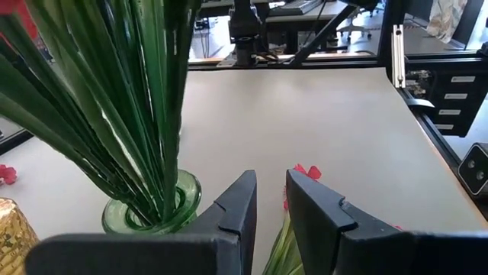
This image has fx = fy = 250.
Q: In standard image pixel coordinates, would the check x(the yellow vase seen at 19,239) > x(the green vase seen at 119,218) pass?
(A) yes
(B) no
A: B
Q: With equal real widths, which would appear wider in the image: the green vase seen at 119,218 or the yellow vase seen at 19,239?
(A) the green vase
(B) the yellow vase
A: A
Q: If two balls were rolled at equal speed straight from the camera, one to the green vase seen at 119,218 and one to the yellow vase seen at 19,239, which object would be hit later, the green vase seen at 119,218 or the yellow vase seen at 19,239?
(A) the yellow vase
(B) the green vase
A: A
Q: If the arm on the image's left takes whichever of the two is further left, which does it take, the yellow vase seen at 19,239 or the green vase seen at 119,218?
(A) the green vase
(B) the yellow vase
A: B
